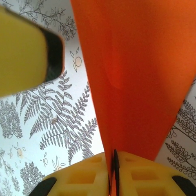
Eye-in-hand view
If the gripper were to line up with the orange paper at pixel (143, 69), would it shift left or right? right
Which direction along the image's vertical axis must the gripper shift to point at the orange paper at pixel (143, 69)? up
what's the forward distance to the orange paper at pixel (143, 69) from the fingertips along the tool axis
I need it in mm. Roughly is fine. 14 mm
